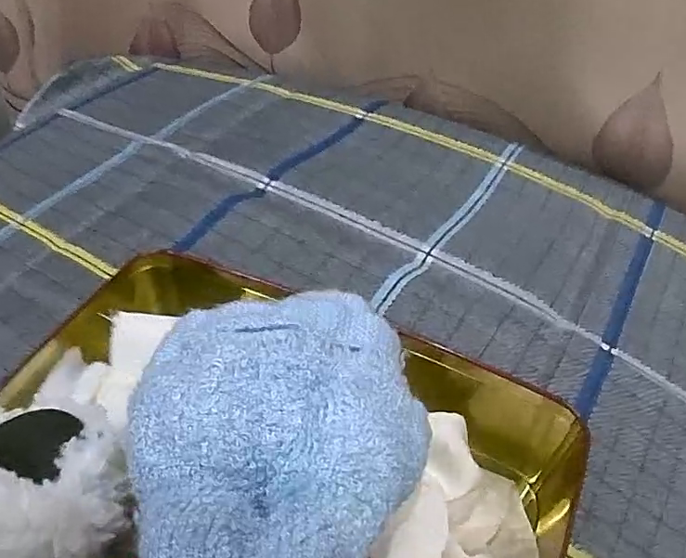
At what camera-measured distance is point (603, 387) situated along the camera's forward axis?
0.777 ft

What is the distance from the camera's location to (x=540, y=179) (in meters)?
0.348

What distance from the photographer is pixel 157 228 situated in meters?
0.296

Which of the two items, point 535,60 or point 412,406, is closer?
point 412,406

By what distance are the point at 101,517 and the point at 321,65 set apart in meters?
0.403

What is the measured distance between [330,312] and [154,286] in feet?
0.353

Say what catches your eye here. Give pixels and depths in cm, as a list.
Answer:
- blue sock (270,507): 9.1 cm
- tray (558,433): 17.0 cm

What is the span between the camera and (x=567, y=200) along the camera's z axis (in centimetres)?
33.6

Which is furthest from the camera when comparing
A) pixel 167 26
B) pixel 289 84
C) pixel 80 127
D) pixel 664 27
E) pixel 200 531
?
pixel 167 26

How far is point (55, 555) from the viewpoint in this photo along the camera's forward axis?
9.2 centimetres

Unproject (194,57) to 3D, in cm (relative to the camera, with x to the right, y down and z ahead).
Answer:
(-12.8, -21.1, 49.1)

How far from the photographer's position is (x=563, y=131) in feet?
1.147

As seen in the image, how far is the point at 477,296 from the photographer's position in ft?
0.889

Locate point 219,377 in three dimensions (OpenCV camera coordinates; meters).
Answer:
(-0.024, 0.019, 0.107)

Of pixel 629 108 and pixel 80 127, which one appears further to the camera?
pixel 80 127

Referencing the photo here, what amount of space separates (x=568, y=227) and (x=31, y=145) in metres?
0.366

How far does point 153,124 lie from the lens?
0.386m

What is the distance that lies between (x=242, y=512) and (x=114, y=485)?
3.2 centimetres
